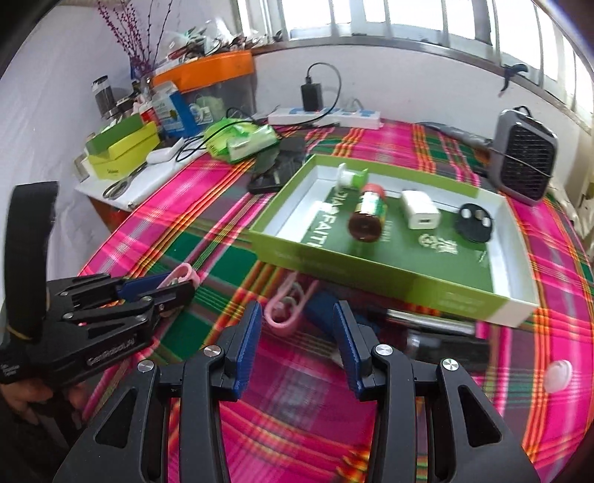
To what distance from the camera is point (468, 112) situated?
1.154 feet

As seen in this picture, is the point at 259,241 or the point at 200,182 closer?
the point at 259,241

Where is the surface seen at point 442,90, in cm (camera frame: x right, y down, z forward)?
(34.5, -37.2, 35.5)

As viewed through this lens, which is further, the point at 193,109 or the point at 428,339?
the point at 193,109

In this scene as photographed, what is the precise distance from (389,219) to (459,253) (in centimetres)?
8.0

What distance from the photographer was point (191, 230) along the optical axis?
246mm

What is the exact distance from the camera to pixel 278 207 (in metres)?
0.208

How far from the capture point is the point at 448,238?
0.189m

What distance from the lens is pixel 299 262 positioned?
0.174m

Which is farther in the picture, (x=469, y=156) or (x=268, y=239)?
(x=469, y=156)

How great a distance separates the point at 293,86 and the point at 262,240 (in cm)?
57.1

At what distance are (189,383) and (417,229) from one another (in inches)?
8.64

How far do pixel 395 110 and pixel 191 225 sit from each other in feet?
1.742

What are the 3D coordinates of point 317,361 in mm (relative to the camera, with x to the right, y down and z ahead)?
(15, 73, 136)

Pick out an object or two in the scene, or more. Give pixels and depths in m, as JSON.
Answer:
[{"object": "blue stick", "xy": [321, 307], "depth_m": 0.149}]

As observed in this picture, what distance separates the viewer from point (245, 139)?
0.315 meters

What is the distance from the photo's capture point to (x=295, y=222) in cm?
22.7

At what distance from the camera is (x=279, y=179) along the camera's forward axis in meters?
0.277
